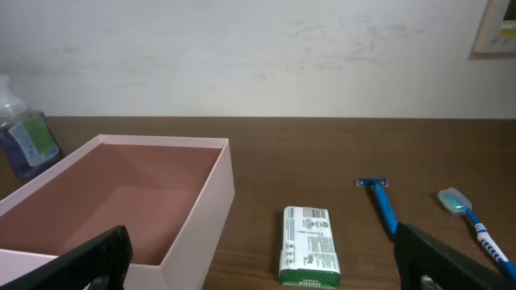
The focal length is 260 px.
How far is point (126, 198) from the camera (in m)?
0.39
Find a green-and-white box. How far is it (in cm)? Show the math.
Position in the image: (309, 246)
Endpoints: (282, 244), (335, 249)
Size in the image = √((335 - 282)² + (249 - 244)²) = 53 px
Physical size ≈ 5.2 cm
Depth = focal length · physical size / size in the image = 260 · 5.2 / 53 = 25.5 cm
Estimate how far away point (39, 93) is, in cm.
68.5
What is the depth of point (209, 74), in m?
0.60
